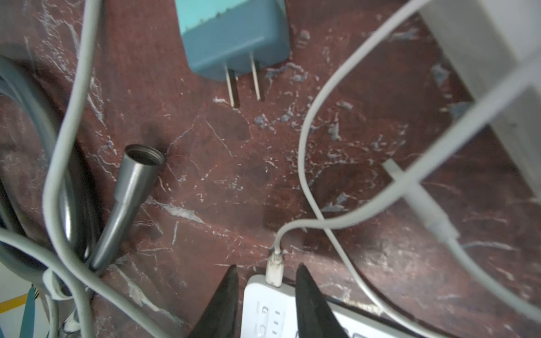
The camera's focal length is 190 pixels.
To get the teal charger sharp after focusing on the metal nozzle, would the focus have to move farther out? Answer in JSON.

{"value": "no"}

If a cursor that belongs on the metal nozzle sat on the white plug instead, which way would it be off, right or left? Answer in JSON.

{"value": "right"}

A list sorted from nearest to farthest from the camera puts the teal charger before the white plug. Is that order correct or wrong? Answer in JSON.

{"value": "correct"}

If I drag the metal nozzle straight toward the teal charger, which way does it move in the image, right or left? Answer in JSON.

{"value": "right"}

